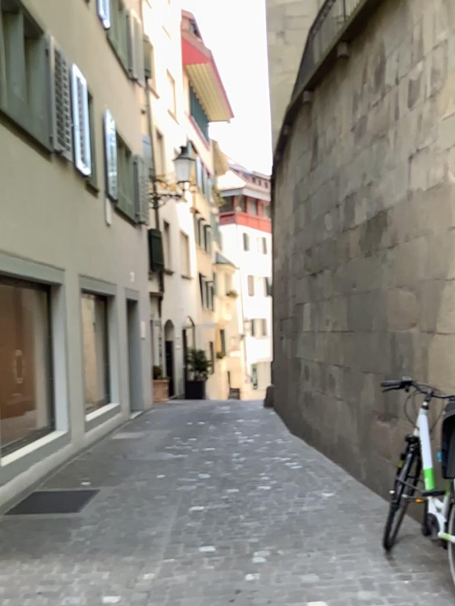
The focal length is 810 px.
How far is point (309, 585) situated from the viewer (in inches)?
175

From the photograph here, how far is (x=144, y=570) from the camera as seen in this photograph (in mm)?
4909

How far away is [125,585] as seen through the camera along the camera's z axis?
4.64 m

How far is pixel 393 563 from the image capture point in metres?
4.71

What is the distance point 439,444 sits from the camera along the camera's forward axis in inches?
178

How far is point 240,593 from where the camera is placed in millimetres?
4407
